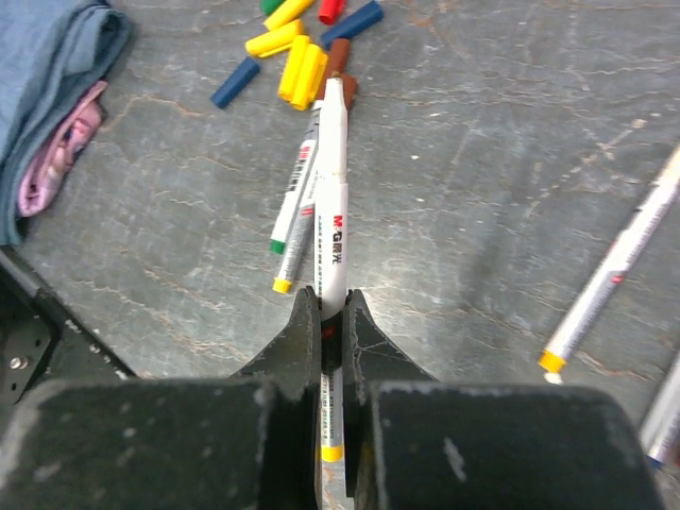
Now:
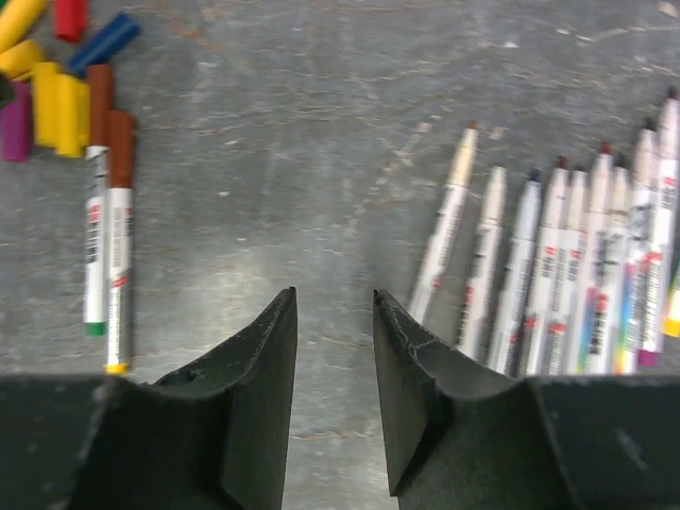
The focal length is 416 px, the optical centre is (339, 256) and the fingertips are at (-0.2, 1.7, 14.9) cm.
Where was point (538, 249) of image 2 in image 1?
out of view
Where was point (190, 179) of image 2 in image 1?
[389, 140]
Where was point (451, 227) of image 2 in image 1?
[649, 225]
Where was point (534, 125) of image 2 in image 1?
out of view
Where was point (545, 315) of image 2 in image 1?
out of view
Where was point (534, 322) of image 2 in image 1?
out of view
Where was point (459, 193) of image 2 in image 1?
[668, 192]
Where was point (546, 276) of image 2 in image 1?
out of view
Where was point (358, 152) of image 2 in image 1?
[557, 139]
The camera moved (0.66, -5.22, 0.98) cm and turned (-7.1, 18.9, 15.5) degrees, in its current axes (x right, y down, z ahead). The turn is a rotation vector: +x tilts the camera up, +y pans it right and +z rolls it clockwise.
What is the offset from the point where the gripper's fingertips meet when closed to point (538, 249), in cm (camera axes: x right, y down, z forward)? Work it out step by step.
Match in image 1: out of view, so can't triangulate
Depth by eye ~ 20.2 cm
Right of the camera = (x - centre x) * depth / focal length = (538 - 339) * 20.2 / 416 = 9.7 cm
Down from the camera = (y - centre y) * depth / focal length = (249 - 256) * 20.2 / 416 = -0.3 cm
From the fingertips = (right, down, depth) - fingertips = (9.7, -0.3, 20.2) - (-0.2, 1.7, 14.9) = (9.9, -2.0, 5.3) cm
Would the fingertips close on that exact spot? no
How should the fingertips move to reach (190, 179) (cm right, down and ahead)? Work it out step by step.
Match in image 1: (389, 140)
Lens distortion: small
With the camera's turn undone = (389, 140) rotated by (7.1, -18.9, -15.5) degrees = (208, 87)
Shift in y = 87 - 179 = -92 px
Pixels from centre = 87 - 256 = -169 px
Depth = (focal length * move down - pixels from centre * move ahead) / shift = (416 * (-5.22) - (-169) * 0.98) / (-92) = (-2171.52 - (-165.62)) / (-92) = -2005.9 / (-92) = 21.8 cm
Right of the camera = (x - centre x) * depth / focal length = (190 - 339) * 21.8 / 416 = -7.8 cm
Down from the camera = (y - centre y) * depth / focal length = (179 - 256) * 21.8 / 416 = -4.0 cm
From the fingertips = (right, down, depth) - fingertips = (-7.8, -4.0, 21.8) - (-0.2, 1.7, 14.9) = (-7.6, -5.7, 6.9) cm
Would the fingertips close on that exact spot? no
